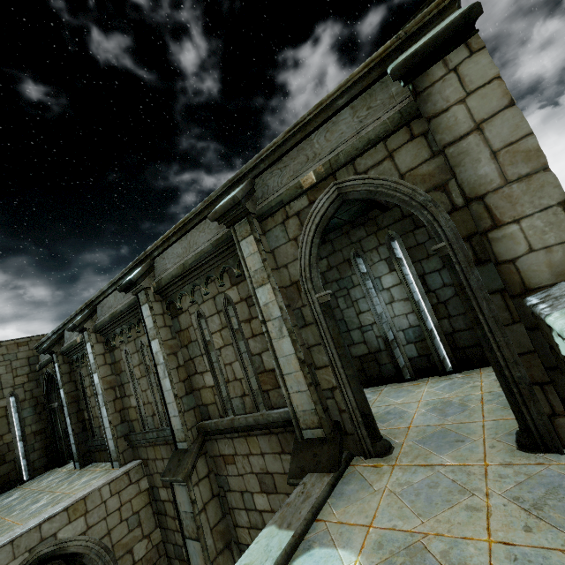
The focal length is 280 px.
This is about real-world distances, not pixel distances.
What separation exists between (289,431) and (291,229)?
3.70 metres

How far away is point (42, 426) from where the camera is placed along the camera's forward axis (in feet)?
39.6

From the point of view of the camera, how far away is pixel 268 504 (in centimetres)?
563

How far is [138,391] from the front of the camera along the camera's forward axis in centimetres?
848

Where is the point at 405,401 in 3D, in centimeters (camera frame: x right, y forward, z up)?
(252, 579, -243)

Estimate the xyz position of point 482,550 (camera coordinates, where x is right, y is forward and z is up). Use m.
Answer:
(1.61, 2.27, -2.15)

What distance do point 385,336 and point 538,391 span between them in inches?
162

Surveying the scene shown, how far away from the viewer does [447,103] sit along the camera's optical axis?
310 centimetres

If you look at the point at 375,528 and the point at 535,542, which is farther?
the point at 375,528

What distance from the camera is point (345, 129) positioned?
14.1 ft

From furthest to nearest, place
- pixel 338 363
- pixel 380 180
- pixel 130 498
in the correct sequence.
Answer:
pixel 130 498, pixel 338 363, pixel 380 180

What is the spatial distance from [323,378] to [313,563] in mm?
2224

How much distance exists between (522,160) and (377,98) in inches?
83.3

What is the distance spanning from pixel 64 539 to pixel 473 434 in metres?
8.94

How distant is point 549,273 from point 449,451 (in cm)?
250

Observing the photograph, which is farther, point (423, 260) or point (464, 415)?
point (423, 260)

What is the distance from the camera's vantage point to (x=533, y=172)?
275cm

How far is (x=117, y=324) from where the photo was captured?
847 centimetres

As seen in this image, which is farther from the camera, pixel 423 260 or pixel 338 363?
pixel 423 260

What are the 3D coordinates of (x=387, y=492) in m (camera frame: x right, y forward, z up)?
(1.23, 3.33, -2.47)

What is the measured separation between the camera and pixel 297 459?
4.45 metres

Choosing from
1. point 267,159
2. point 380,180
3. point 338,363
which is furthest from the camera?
point 267,159

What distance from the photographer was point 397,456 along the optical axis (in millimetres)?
3957
